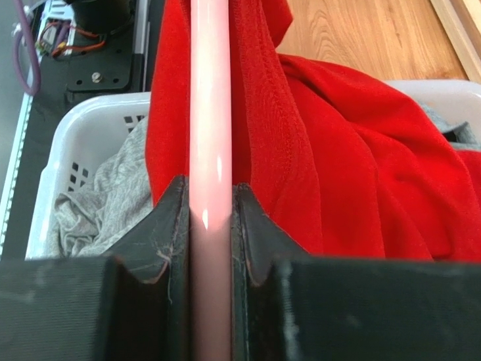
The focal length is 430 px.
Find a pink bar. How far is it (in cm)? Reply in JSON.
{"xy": [211, 180], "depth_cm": 11.0}
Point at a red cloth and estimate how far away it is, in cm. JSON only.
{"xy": [366, 187], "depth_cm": 24.4}
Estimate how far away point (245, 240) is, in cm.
9.3
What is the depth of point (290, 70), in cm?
29.1
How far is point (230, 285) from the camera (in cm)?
10.3
